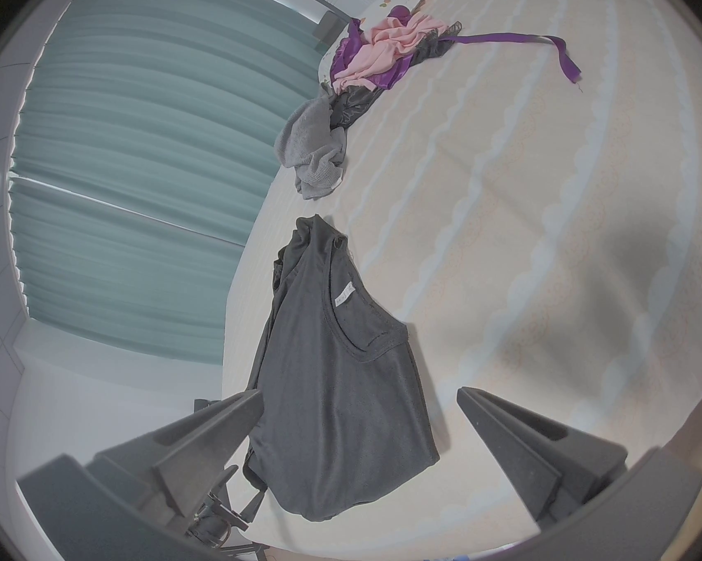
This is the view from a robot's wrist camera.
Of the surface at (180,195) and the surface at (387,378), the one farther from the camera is the surface at (180,195).
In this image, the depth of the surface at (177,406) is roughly 171 centimeters.
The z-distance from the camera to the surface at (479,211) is 15 centimeters.
